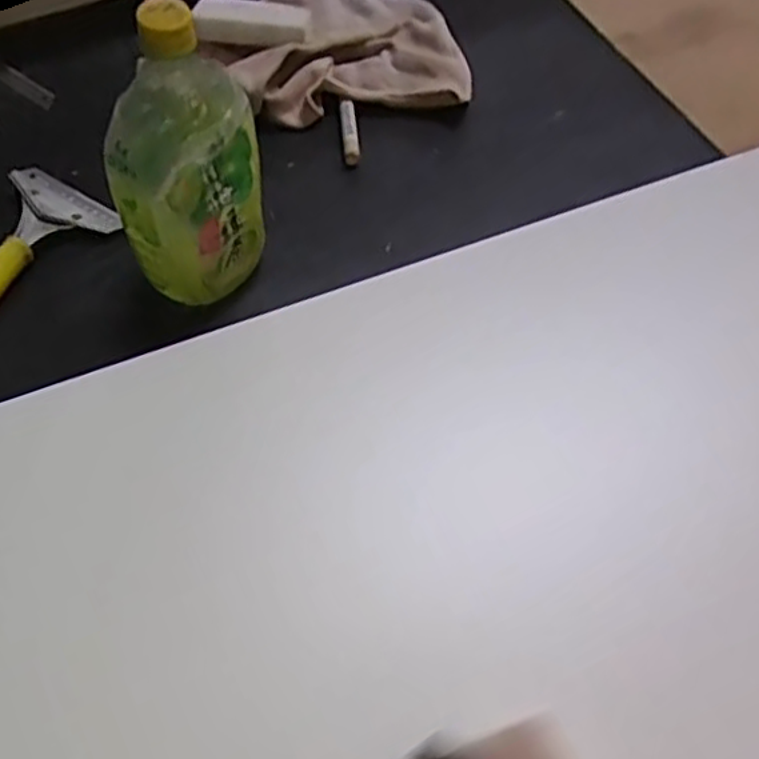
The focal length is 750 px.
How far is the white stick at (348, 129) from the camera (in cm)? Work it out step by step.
Edge pixels: (346, 99), (353, 168)
Physical span ≈ 5.8 cm
Span in pixels = √((353 − 346)² + (168 − 99)²) = 69 px
Distance from the camera = focal length × physical span / span in pixels = 750 × 5.8 / 69 = 63.0 cm
